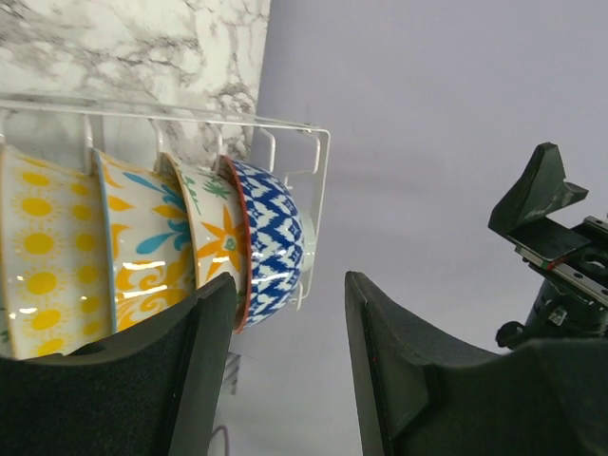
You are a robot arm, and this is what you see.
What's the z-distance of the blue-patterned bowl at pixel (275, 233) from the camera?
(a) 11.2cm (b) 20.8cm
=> (b)
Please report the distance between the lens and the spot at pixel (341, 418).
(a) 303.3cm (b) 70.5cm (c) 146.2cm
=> (b)
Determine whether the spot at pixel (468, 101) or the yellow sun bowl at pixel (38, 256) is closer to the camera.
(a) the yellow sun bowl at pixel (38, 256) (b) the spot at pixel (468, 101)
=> (a)
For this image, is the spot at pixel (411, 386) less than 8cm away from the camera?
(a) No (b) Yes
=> (b)
